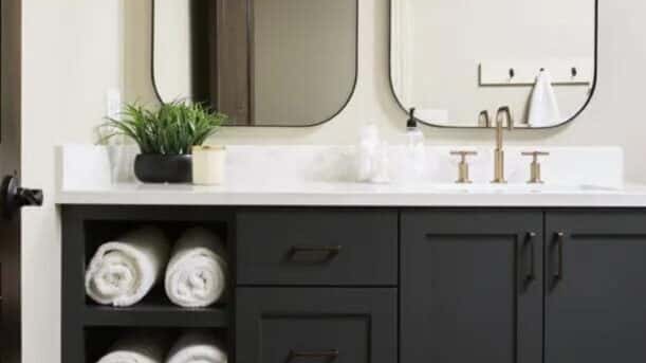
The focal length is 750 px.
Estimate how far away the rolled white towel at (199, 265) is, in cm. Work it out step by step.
Endpoints: (194, 230), (194, 309)
Physical size ≈ 18.8 cm
Size in pixels = 309 − 230 = 79 px
Depth = focal length × physical size ÷ size in pixels = 750 × 18.8 ÷ 79 = 178.5 cm
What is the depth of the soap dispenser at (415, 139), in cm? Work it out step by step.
Endpoints: (414, 108), (413, 180)
Physical size ≈ 21.4 cm
Size in pixels = √((414 − 413)² + (180 − 108)²) = 72 px
Depth = focal length × physical size ÷ size in pixels = 750 × 21.4 ÷ 72 = 222.9 cm
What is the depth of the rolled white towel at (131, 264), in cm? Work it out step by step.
Endpoints: (86, 269), (163, 269)
Physical size ≈ 18.3 cm
Size in pixels = 163 − 86 = 77 px
Depth = focal length × physical size ÷ size in pixels = 750 × 18.3 ÷ 77 = 178.2 cm
